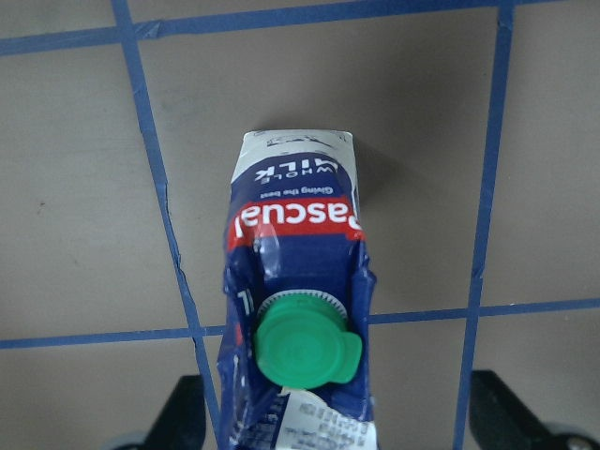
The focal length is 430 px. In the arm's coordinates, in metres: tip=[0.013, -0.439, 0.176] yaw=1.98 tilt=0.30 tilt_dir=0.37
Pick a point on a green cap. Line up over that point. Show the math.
Green cap: pixel (305, 349)
Going straight down, the gripper lands at: (335, 384)
Error right in the image ~ -0.011 m
Error up in the image ~ 0.025 m
Image right, in the arm's axes = (cos(yaw), sin(yaw)) = (cos(1.98), sin(1.98)) = (-0.398, 0.917)
Image up, in the arm's axes = (-sin(yaw), cos(yaw)) = (-0.917, -0.398)
Move = error right * image right + error up * image up = -0.011 * (-0.398, 0.917) + 0.025 * (-0.917, -0.398) = (-0.019, -0.020) m
Goal = tip + move = (0.013, -0.439) + (-0.019, -0.020) = (-0.006, -0.459) m
Distance to move = sqrt((-0.019)**2 + (-0.020)**2) = 0.028 m
Already lined up (within 0.02 m)? 0.028 >= 0.02, so no
